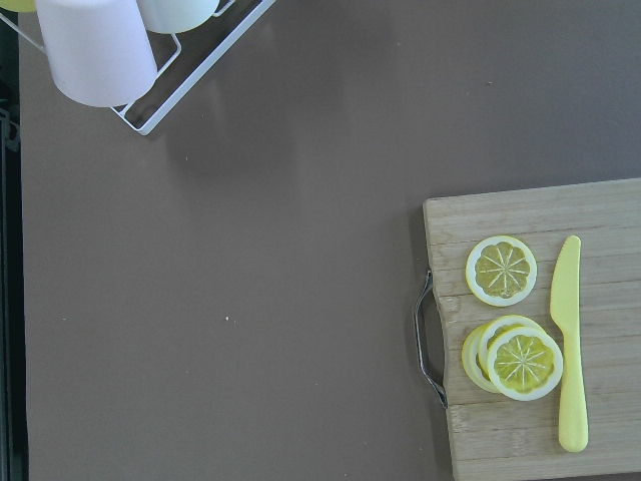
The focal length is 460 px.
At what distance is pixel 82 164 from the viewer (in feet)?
1.457

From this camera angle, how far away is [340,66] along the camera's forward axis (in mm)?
437

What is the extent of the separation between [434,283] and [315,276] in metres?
0.104

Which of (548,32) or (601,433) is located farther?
(548,32)

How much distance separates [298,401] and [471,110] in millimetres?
305

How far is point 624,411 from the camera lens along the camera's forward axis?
1.237 ft

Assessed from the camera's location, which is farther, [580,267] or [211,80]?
[211,80]

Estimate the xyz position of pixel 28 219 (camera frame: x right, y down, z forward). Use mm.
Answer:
(-278, -21, 442)

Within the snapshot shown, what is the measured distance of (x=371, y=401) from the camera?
0.407 meters

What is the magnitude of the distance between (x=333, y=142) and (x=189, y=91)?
146mm

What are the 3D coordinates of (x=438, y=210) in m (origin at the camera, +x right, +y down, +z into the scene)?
(0.102, -0.027, 0.403)

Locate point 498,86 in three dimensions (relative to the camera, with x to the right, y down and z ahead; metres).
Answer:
(0.163, -0.143, 0.425)

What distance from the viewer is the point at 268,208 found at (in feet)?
1.407

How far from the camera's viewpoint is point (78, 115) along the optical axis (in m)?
0.449

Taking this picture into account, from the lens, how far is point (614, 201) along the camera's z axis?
15.56 inches

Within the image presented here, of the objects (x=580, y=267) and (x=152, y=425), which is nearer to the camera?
(x=580, y=267)

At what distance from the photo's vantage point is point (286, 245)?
0.425 meters

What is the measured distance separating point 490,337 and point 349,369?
0.402 feet

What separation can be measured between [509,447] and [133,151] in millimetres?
423

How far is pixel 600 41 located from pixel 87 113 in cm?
48.5

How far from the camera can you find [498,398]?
0.383 meters
